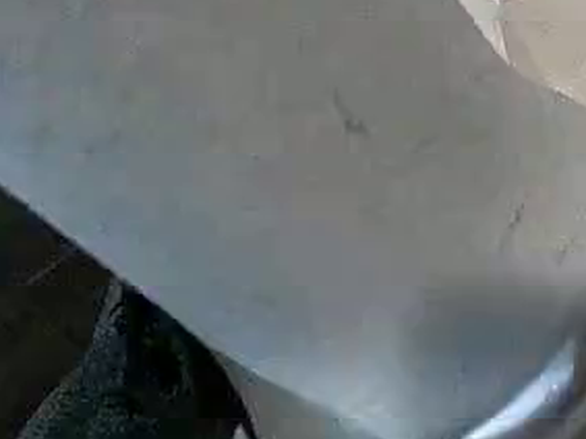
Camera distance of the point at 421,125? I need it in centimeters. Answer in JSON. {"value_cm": 6.8}
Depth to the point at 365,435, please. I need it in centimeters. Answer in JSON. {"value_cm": 7.5}
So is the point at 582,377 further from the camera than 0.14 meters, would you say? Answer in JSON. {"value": false}
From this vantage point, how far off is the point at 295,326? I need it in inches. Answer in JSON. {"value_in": 2.9}
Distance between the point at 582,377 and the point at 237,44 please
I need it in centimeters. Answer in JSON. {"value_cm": 4.1}
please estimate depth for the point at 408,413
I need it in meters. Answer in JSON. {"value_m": 0.073}
